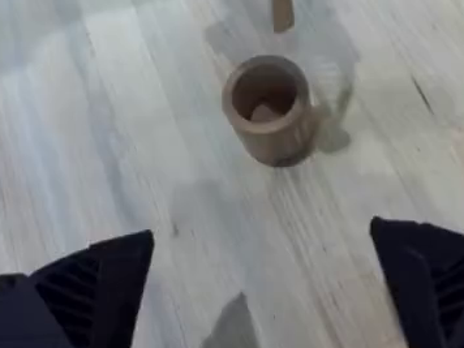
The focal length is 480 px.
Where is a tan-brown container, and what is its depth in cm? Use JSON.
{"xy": [283, 145], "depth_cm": 32.8}
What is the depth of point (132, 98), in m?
0.398
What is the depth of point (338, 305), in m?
0.324
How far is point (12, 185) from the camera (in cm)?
39.4
